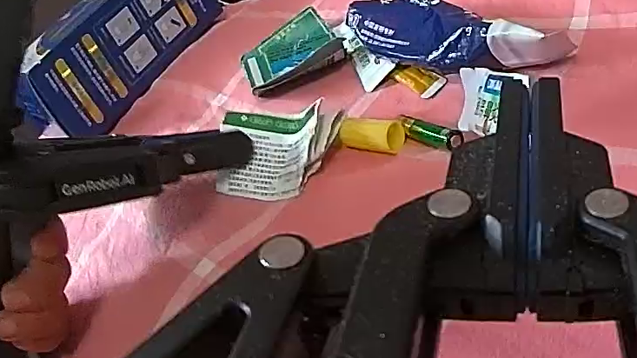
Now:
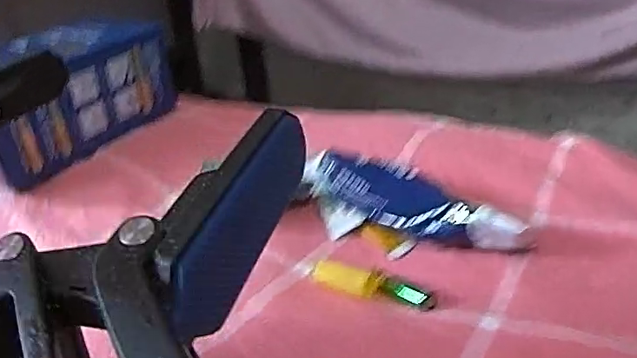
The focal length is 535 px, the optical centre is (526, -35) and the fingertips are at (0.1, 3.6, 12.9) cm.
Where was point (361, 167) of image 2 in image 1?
[384, 11]
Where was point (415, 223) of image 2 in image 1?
[437, 56]
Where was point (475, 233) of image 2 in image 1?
[499, 52]
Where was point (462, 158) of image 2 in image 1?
out of view
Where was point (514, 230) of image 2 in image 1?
[533, 39]
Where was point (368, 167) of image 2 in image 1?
[392, 9]
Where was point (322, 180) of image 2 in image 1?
[352, 34]
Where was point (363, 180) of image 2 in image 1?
[386, 24]
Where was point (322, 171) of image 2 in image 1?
[350, 25]
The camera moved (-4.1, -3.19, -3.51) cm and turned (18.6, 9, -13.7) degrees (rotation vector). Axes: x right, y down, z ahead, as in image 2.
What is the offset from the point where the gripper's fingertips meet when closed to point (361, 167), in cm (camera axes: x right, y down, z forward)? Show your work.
In image 1: (384, 11)
Lens distortion: too large to triangulate
Depth by eye: about 30.6 cm
Right of the camera: about -10.3 cm
Down from the camera: about 12.6 cm
Offset = (right, down, depth) - fingertips = (-10.3, 12.6, 30.6) - (0.1, 3.6, 12.9) = (-10.4, 9.0, 17.7) cm
Between the fingers? no
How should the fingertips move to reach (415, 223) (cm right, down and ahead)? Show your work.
In image 1: (437, 56)
Lens distortion: too large to triangulate
Depth by eye: about 26.1 cm
Right of the camera: about -6.0 cm
Down from the camera: about 14.0 cm
Offset = (right, down, depth) - fingertips = (-6.0, 14.0, 26.1) - (0.1, 3.6, 12.9) = (-6.1, 10.4, 13.2) cm
Between the fingers? no
